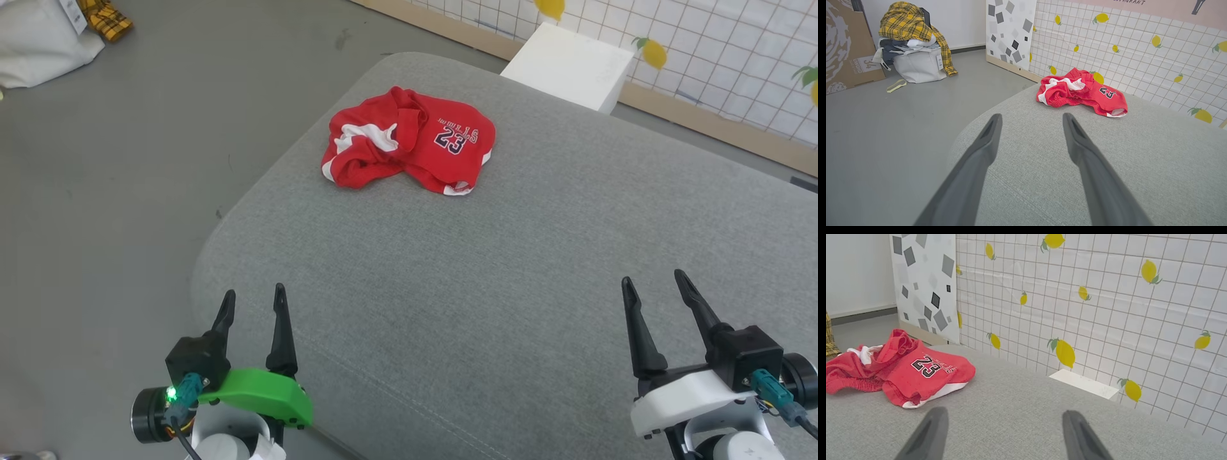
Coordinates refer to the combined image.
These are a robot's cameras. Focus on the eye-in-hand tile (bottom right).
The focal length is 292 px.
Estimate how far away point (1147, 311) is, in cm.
80.1
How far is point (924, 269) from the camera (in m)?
1.37
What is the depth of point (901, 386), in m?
0.41
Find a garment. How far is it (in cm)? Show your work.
Position in the image: (894, 367)
Edge pixels: (838, 356), (969, 381)
Apparent size = √((969 − 838)² + (381 − 356)²) = 133 px
Actual size ≈ 19.9 cm
Distance from the camera = focal length × actual size ÷ apparent size = 292 × 19.9 ÷ 133 = 43.7 cm
